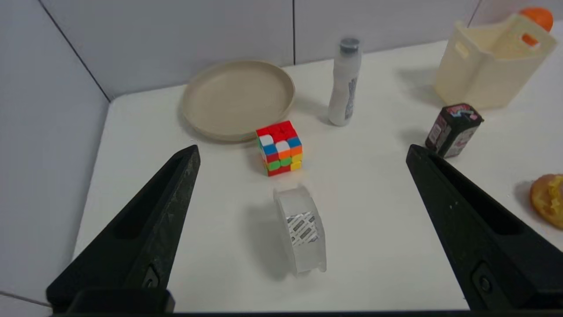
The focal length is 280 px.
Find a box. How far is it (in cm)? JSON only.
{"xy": [460, 119], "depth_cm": 39.1}
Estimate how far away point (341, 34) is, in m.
0.594
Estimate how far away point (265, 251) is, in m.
0.378
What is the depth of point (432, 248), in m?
0.367
